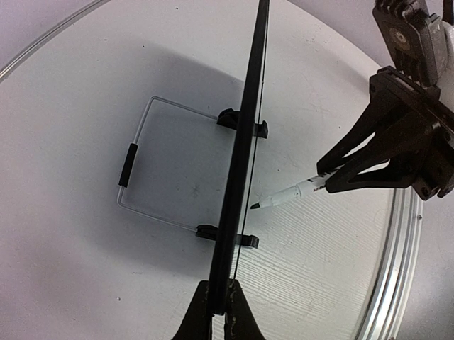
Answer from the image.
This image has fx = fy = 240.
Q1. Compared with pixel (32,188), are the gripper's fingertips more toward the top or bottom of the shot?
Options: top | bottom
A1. bottom

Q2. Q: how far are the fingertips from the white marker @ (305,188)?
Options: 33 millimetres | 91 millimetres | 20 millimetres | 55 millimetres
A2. 91 millimetres

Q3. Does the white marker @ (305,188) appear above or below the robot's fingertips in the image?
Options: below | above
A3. above

